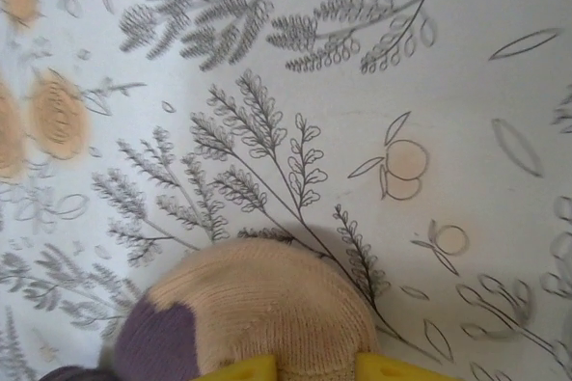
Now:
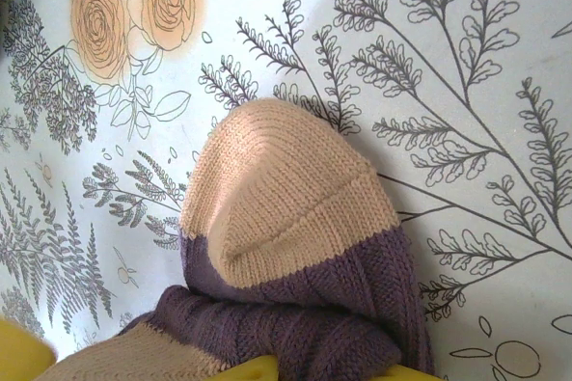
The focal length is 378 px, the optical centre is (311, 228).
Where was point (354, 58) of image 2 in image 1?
[215, 180]
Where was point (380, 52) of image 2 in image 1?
[234, 177]
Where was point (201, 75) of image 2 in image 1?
[93, 183]
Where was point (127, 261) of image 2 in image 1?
[48, 342]
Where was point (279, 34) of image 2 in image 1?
[154, 155]
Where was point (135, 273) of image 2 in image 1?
[58, 352]
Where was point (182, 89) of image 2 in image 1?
[79, 193]
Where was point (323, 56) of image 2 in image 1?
[192, 176]
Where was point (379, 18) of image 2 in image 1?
[229, 152]
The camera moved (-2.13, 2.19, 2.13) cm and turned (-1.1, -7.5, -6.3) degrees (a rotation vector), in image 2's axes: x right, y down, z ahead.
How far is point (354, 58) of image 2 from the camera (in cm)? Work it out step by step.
Same point in image 1: (215, 180)
Lens distortion: small
Without the rotation = (215, 180) rotated by (1.1, 7.5, 6.3) degrees = (272, 166)
Disparity in y = 166 - 58 = 108 px
Pixels from centre = 166 - 228 = -62 px
Depth = (focal length · move down - pixels from centre · move ahead) / disparity = (378 · 2.19 - (-62) · 2.13) / 108 = (827.82 - (-132.06)) / 108 = 959.88 / 108 = 8.9 cm
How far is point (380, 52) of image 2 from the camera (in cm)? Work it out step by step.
Same point in image 1: (234, 177)
Lens distortion: small
Without the rotation = (234, 177) rotated by (1.1, 7.5, 6.3) degrees = (291, 165)
Disparity in y = 165 - 52 = 113 px
Pixels from centre = 165 - 228 = -63 px
Depth = (focal length · move down - pixels from centre · move ahead) / disparity = (378 · 2.19 - (-63) · 2.13) / 113 = (827.82 - (-134.19)) / 113 = 962.01 / 113 = 8.5 cm
